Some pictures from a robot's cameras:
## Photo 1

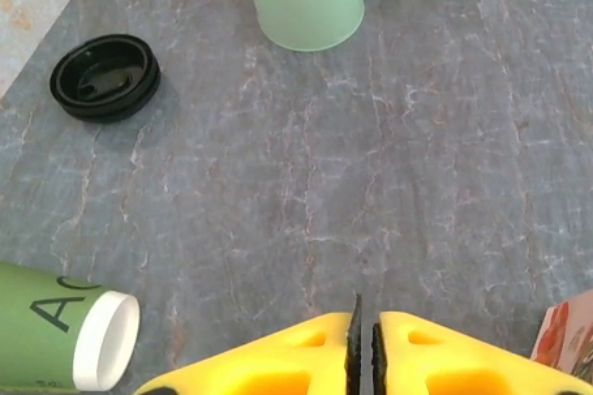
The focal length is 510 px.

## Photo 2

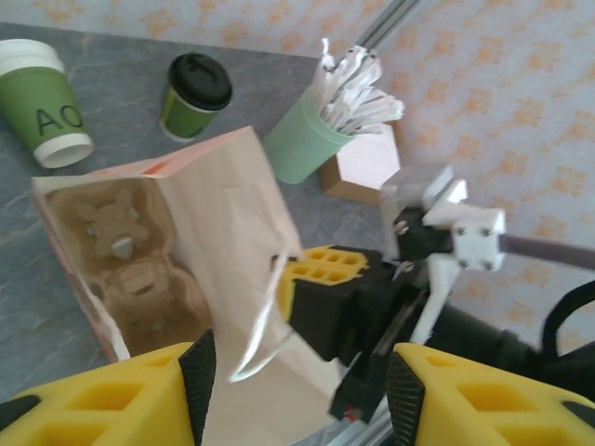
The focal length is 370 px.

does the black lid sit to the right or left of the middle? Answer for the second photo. Left
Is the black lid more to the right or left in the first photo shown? Left
